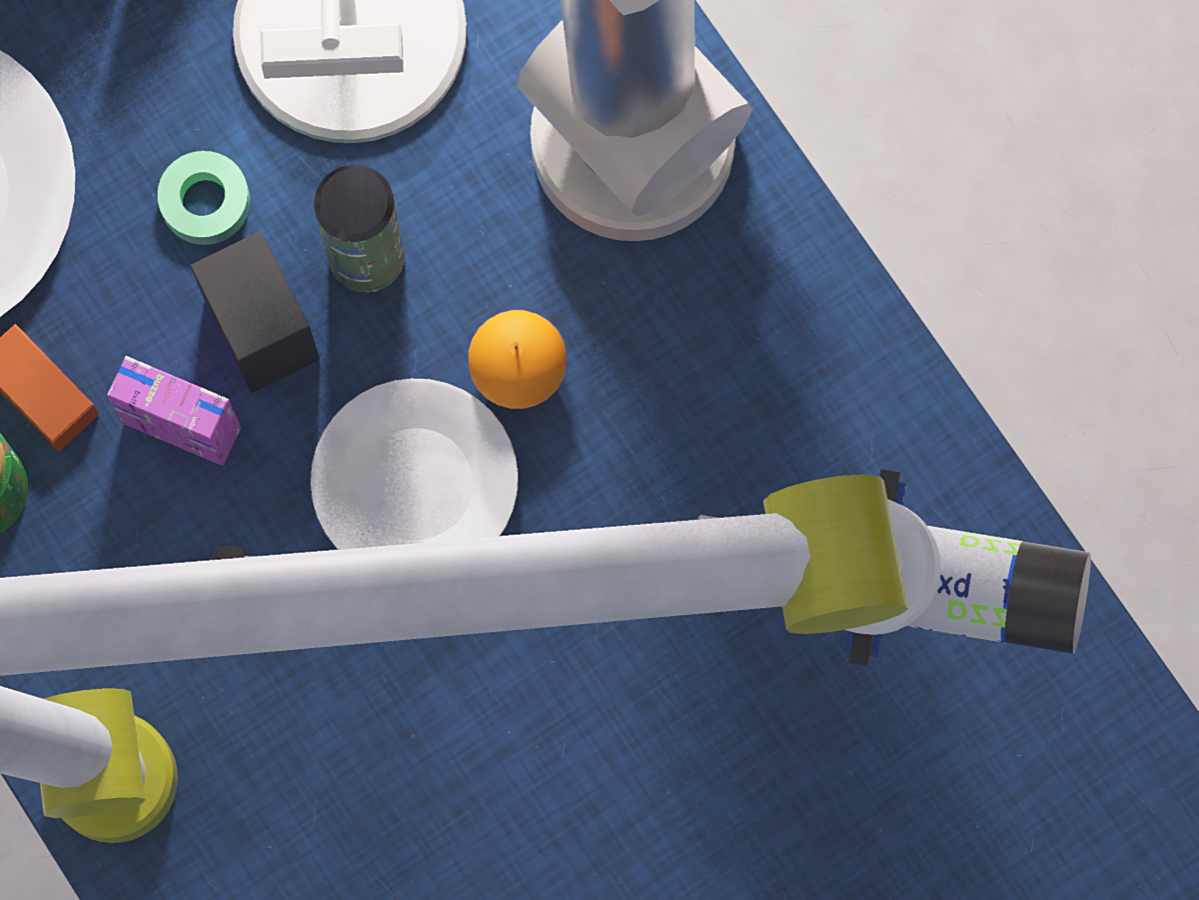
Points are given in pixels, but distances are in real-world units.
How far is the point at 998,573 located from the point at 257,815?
1.937ft

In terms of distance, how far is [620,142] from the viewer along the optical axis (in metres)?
2.281

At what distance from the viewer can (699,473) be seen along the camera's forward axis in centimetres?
237.7

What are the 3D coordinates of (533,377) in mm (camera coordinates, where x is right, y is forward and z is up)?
(-45, 2335, 49)

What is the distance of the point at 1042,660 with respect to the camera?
2348 mm

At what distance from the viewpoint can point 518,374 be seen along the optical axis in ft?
7.653

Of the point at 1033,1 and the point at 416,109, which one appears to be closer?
the point at 416,109

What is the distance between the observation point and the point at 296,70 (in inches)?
87.29

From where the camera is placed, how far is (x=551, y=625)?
1787 mm

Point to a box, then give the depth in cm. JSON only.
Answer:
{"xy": [256, 311], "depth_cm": 230.9}

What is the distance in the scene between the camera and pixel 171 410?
230.2 cm

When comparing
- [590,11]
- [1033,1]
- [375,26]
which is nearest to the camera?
[590,11]

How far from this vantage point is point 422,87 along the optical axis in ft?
7.942

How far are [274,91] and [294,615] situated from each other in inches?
29.78

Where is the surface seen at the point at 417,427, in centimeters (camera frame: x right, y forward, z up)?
(-12.5, 238.0, 1.5)

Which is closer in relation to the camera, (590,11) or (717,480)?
(590,11)

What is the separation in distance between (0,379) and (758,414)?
520 mm

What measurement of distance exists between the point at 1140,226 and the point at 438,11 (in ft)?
3.715
